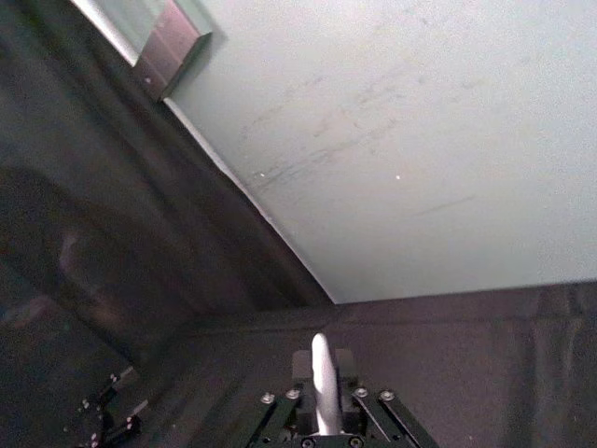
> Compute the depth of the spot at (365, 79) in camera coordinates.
about 25.0 in
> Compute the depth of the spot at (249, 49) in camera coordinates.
about 28.2 in
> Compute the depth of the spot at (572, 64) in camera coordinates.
about 18.8 in
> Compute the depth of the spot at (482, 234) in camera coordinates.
about 27.6 in
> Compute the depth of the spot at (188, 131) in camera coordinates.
about 37.2 in
